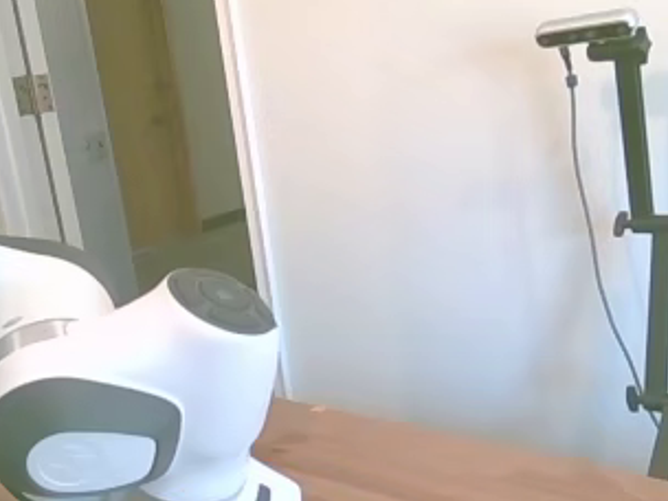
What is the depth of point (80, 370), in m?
0.46
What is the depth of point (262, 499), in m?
0.58
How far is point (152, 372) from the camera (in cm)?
48.0
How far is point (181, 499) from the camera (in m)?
0.53
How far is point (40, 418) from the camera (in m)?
0.45
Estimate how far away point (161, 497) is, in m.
0.53
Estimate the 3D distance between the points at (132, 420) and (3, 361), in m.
0.08
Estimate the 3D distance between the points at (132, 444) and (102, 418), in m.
0.03
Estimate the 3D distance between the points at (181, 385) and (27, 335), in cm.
9.0
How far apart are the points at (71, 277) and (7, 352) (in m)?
0.08
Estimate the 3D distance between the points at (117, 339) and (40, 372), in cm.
4.4
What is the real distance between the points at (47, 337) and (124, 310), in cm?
4.4
